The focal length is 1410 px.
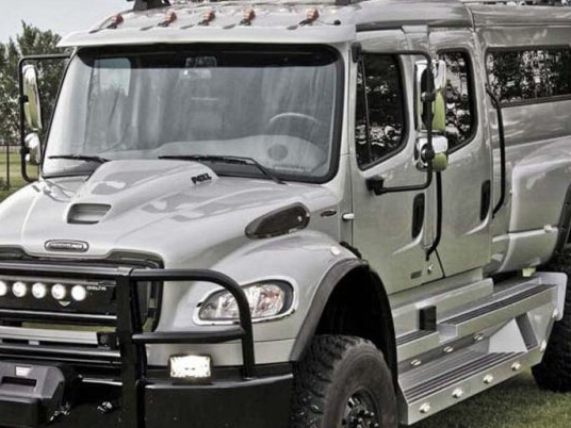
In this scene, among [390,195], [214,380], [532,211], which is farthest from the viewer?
[532,211]

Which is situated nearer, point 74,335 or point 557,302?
point 74,335

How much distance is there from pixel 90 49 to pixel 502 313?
135 inches

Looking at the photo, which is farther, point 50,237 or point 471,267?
point 471,267

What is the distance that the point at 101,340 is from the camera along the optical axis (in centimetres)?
656

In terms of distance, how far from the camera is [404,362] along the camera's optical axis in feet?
27.2

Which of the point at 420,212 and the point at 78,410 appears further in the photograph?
the point at 420,212

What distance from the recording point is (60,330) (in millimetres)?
6599

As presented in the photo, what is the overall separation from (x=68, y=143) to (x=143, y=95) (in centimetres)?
51

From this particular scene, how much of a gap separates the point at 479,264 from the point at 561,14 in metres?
3.14

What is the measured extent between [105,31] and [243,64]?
2.87ft

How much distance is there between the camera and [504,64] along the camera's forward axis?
10.5 meters

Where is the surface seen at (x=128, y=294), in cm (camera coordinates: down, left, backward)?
(36, 70, -629)

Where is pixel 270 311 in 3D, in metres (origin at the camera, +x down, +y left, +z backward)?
(0.45, 0.07, -6.58)

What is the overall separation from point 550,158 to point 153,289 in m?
5.14

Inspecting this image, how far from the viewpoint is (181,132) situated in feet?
25.3

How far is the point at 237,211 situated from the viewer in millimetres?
6892

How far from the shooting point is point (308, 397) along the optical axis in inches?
268

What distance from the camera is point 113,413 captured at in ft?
21.3

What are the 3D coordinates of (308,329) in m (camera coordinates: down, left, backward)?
(0.55, -0.11, -6.67)

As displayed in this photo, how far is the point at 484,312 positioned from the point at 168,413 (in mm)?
3561

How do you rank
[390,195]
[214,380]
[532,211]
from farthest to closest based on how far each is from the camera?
[532,211]
[390,195]
[214,380]

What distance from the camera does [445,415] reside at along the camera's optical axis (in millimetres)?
10094
